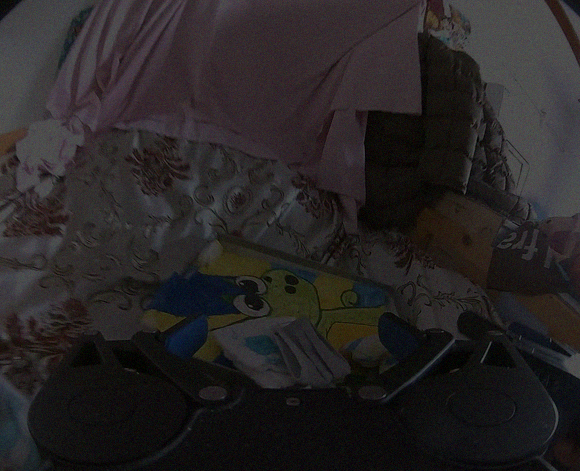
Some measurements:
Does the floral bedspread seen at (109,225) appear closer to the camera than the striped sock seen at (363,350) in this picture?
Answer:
No
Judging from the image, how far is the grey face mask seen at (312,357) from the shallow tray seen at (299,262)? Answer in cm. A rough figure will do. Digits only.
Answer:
23
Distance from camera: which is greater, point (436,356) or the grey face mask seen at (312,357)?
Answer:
grey face mask seen at (312,357)
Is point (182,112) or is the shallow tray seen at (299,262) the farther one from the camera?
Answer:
point (182,112)
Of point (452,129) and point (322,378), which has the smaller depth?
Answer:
point (322,378)
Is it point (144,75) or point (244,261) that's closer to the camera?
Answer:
point (244,261)
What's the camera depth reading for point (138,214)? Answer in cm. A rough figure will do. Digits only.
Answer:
42
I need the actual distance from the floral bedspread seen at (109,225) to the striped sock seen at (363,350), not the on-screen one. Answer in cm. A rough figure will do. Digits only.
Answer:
44
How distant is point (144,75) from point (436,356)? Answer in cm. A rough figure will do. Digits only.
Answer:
98
